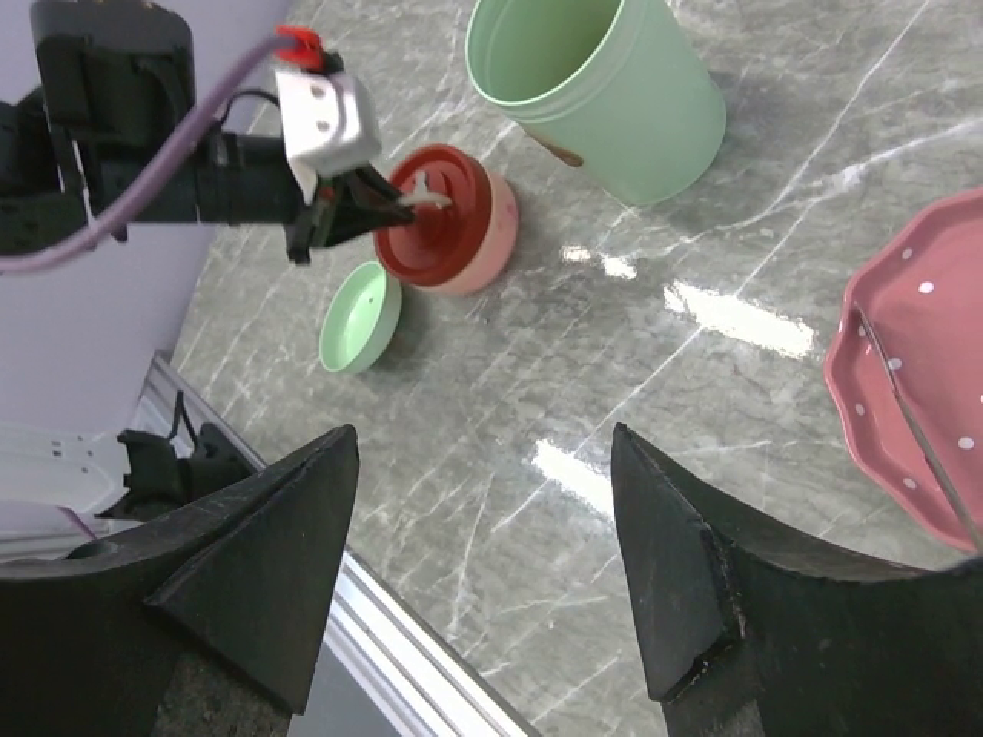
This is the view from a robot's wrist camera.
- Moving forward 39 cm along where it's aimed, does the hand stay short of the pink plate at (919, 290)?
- no
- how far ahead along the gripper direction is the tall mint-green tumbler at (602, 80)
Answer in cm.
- 23.1 cm
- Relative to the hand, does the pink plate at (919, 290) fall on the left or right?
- right
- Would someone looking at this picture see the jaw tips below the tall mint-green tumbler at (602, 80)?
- yes
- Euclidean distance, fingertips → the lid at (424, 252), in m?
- 0.359 m
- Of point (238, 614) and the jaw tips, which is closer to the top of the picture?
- the jaw tips
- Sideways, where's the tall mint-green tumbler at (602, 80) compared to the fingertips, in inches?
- right: 2.2 in
